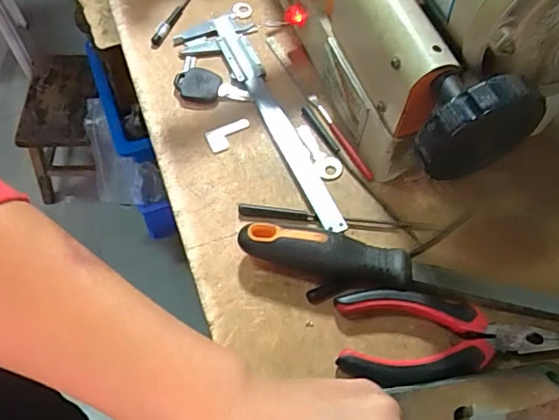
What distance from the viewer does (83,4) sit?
635 millimetres

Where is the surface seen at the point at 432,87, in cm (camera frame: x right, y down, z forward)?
(8.7, -7.0, 28.3)

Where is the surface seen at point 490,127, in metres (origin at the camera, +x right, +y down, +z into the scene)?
(0.103, -0.040, 0.243)

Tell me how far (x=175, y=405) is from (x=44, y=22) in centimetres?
170.9

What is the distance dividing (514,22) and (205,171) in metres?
0.215

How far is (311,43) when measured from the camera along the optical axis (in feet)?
1.319

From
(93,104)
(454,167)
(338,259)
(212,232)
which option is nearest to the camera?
(454,167)

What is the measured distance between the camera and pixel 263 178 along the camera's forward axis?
36.0cm

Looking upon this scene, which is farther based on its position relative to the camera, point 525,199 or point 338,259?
point 525,199

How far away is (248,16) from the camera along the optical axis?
1.450ft

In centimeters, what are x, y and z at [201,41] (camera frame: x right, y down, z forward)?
(-6.5, -14.2, 41.8)

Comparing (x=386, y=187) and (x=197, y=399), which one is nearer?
(x=197, y=399)

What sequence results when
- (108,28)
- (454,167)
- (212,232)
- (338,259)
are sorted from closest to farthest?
(454,167) → (338,259) → (212,232) → (108,28)

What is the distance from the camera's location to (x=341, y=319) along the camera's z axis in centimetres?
31.1

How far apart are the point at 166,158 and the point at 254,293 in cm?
12.3

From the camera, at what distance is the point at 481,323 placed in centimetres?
29.8

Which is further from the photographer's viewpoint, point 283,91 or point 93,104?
point 93,104

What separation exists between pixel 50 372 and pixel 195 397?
0.205 ft

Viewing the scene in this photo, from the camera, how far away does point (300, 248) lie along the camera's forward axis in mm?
308

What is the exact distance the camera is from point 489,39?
257 millimetres

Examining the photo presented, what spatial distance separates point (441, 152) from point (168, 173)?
19.4cm

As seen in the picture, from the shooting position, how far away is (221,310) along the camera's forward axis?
0.311m

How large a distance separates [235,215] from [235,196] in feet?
0.051
